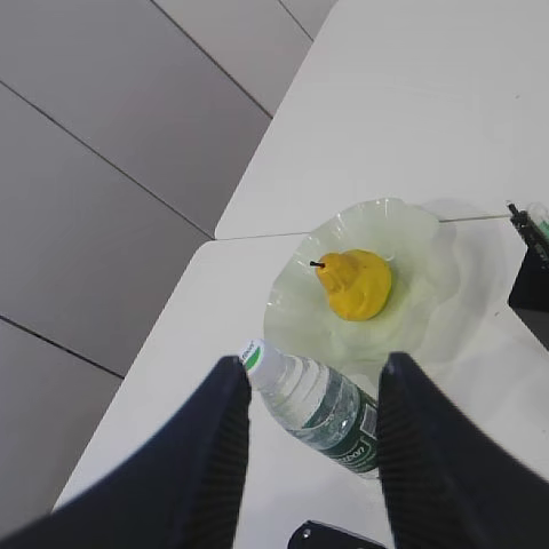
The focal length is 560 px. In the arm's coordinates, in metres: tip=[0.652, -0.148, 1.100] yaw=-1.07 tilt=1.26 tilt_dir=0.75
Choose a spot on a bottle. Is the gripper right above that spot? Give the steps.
Bottle: at (315, 403)
Spot straight below the gripper: below the picture
Offset right in the picture: about -0.153 m
Offset up in the picture: about 0.134 m
Picture right, in the arm's axes = (cos(yaw), sin(yaw)) = (cos(-1.07), sin(-1.07)) = (0.480, -0.877)
Picture up, in the arm's axes = (-sin(yaw), cos(yaw)) = (0.877, 0.480)
Move = offset right * picture right + offset up * picture up = -0.153 * (0.480, -0.877) + 0.134 * (0.877, 0.480) = (0.044, 0.199) m
New position = tip + move = (0.652, -0.148) + (0.044, 0.199) = (0.696, 0.051) m
Distance to move = sqrt(0.044^2 + 0.199^2) = 0.204 m
Lined up (within 0.02 m)? 0.204 >= 0.02, so no
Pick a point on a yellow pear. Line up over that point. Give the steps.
Yellow pear: at (355, 277)
Spot straight below the gripper: below the picture
Offset right in the picture: about -0.149 m
Offset up in the picture: about 0.297 m
Picture right, in the arm's axes = (cos(yaw), sin(yaw)) = (cos(-1.07), sin(-1.07)) = (0.480, -0.877)
Picture up, in the arm's axes = (-sin(yaw), cos(yaw)) = (0.877, 0.480)
Move = offset right * picture right + offset up * picture up = -0.149 * (0.480, -0.877) + 0.297 * (0.877, 0.480) = (0.189, 0.273) m
New position = tip + move = (0.652, -0.148) + (0.189, 0.273) = (0.841, 0.125) m
Distance to move = sqrt(0.189^2 + 0.273^2) = 0.332 m
Already lined up (within 0.02 m)? 0.332 >= 0.02, so no
